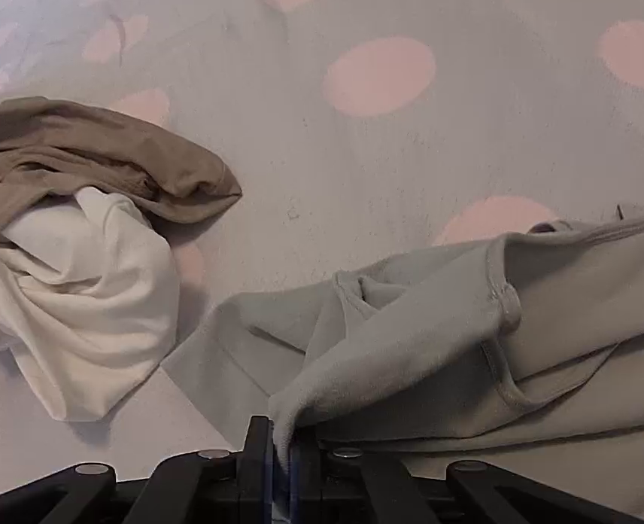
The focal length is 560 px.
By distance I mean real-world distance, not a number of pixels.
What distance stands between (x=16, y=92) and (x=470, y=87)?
424mm

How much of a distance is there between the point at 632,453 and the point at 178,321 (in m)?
0.211

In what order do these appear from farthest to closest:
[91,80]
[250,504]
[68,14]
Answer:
[68,14] > [91,80] > [250,504]

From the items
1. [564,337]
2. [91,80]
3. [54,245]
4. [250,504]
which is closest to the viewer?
[250,504]

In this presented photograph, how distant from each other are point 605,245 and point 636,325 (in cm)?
2.7

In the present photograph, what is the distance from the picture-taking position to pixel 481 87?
307mm

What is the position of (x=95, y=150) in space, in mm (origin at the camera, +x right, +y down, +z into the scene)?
(-132, -67, 306)

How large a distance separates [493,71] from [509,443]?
0.241 metres

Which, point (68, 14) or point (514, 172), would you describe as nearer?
point (514, 172)

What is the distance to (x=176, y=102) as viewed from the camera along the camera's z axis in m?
0.374

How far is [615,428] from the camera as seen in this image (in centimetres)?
13.9

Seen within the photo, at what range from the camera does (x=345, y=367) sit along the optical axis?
12.9cm

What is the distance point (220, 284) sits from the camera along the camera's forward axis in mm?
278

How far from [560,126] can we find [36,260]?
28.0cm

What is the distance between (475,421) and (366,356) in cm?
3.9

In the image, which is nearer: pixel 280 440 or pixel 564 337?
pixel 280 440

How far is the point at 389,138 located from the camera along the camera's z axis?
0.992 feet

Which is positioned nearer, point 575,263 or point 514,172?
point 575,263

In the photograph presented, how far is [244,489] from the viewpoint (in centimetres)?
9.8

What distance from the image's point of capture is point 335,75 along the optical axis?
0.344m

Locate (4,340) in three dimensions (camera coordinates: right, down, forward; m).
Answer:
(-0.157, 0.038, 0.245)

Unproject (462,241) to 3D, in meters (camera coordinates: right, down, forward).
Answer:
(0.065, -0.010, 0.254)

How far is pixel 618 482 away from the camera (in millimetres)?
134
